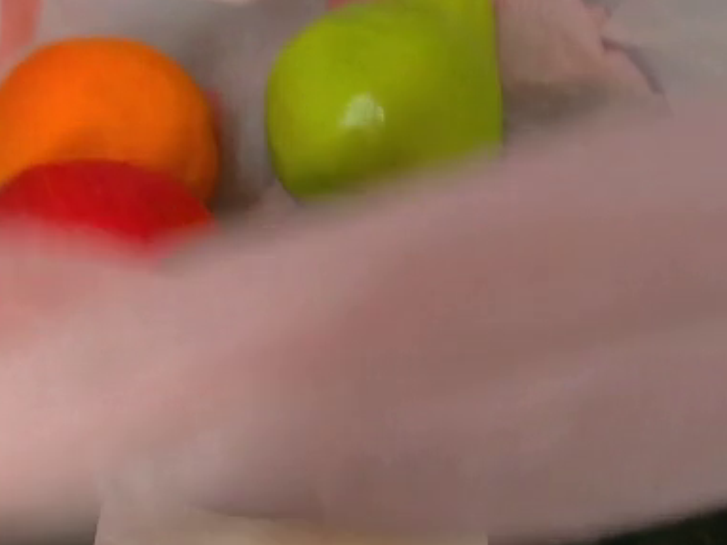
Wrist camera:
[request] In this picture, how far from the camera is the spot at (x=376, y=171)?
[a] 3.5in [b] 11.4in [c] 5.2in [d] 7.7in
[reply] d
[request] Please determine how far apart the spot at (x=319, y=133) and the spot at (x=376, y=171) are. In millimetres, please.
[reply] 19mm.
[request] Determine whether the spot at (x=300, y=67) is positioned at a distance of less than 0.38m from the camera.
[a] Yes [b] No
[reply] a
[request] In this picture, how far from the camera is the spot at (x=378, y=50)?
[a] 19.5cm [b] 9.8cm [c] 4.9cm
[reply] a
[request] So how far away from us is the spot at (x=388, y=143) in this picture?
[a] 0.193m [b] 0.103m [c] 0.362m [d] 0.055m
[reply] a
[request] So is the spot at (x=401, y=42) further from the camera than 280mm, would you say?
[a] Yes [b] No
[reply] b
